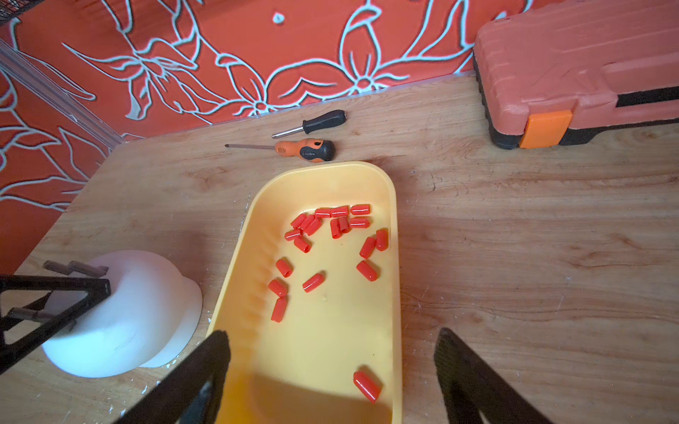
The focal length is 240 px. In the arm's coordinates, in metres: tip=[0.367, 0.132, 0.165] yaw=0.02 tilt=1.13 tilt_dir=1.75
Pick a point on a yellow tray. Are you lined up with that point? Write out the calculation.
Yellow tray: pixel (295, 359)
Going straight down, the gripper lands at: (385, 372)
Gap right in the picture ~ -0.088 m
Gap up in the picture ~ 0.011 m
Picture right, in the arm's axes = (cos(yaw), sin(yaw)) = (cos(0.02), sin(0.02)) = (1.000, 0.020)
Picture up, in the arm's axes = (-sin(yaw), cos(yaw)) = (-0.020, 1.000)
Move = gap right * picture right + gap up * picture up = -0.088 * (1.000, 0.020) + 0.011 * (-0.020, 1.000) = (-0.088, 0.009) m
Target = tip + move = (0.367, 0.132) + (-0.088, 0.009) = (0.279, 0.141) m
Distance to move = sqrt((-0.088)**2 + 0.009**2) = 0.088 m
Lined up (within 0.02 m)? 0.088 >= 0.02, so no
